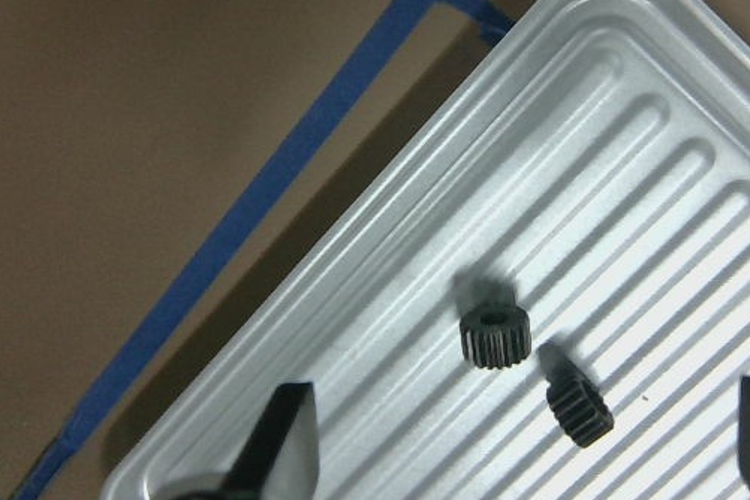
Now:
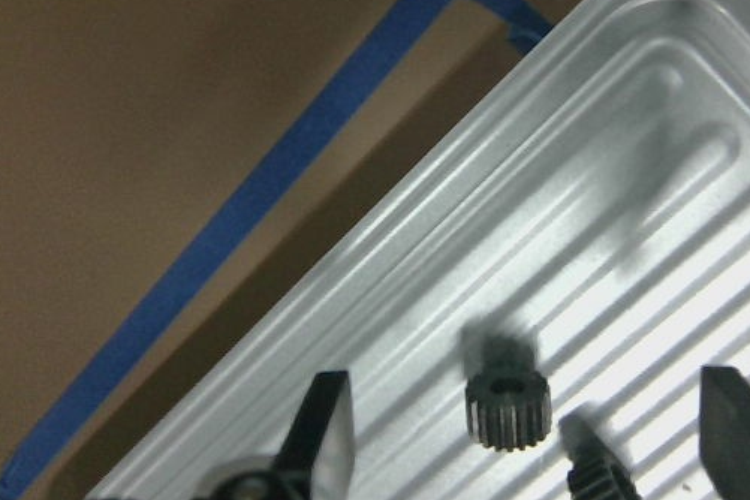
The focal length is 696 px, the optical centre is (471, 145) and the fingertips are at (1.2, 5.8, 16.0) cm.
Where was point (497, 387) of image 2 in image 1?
[486, 319]
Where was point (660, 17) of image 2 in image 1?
[600, 11]
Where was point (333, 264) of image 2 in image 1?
[343, 228]
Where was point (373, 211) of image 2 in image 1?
[375, 182]
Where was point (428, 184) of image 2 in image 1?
[420, 157]
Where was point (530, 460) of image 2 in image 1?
[515, 384]
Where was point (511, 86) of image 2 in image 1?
[483, 72]
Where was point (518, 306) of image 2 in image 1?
[499, 254]
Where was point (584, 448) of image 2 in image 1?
[559, 370]
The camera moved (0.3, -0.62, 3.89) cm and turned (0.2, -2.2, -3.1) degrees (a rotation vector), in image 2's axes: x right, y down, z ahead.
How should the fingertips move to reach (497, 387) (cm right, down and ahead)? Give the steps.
Match in image 1: (486, 319)
Lens distortion: small
Corrected for the turn = (486, 319) rotated by (-0.2, 2.2, 3.1) degrees = (503, 323)
Parallax in y = 323 - 387 = -64 px
Pixels from centre = 323 - 145 = 178 px
Depth = (focal length · move down - pixels from centre · move ahead) / parallax = (696 · (-0.62) - 178 · 3.89) / (-64) = (-431.52 - 692.42) / (-64) = -1123.94 / (-64) = 17.6 cm
Right of the camera = (x - centre x) · depth / focal length = (497 - 471) · 17.6 / 696 = 0.7 cm
Down from the camera = (y - centre y) · depth / focal length = (387 - 145) · 17.6 / 696 = 6.1 cm
From the fingertips = (right, down, depth) - fingertips = (0.7, 6.1, 17.6) - (1.2, 5.8, 16.0) = (-0.5, 0.3, 1.6) cm
Between the fingers? maybe
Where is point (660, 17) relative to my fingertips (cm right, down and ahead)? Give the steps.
Match in image 1: (600, 11)
Lens distortion: small
Corrected for the turn = (600, 11) rotated by (-0.2, 2.2, 3.1) degrees = (635, 20)
Parallax in x = 635 - 660 = -25 px
Pixels from centre = 635 - 471 = 164 px
Depth = (focal length · move right - pixels from centre · move ahead) / parallax = (696 · 0.3 - 164 · 3.89) / (-25) = (208.8 - 637.96) / (-25) = -429.16 / (-25) = 17.2 cm
Right of the camera = (x - centre x) · depth / focal length = (660 - 471) · 17.2 / 696 = 4.7 cm
Down from the camera = (y - centre y) · depth / focal length = (17 - 145) · 17.2 / 696 = -3.2 cm
From the fingertips = (right, down, depth) - fingertips = (4.7, -3.2, 17.2) - (1.2, 5.8, 16.0) = (3.5, -9.0, 1.2) cm
Between the fingers? no
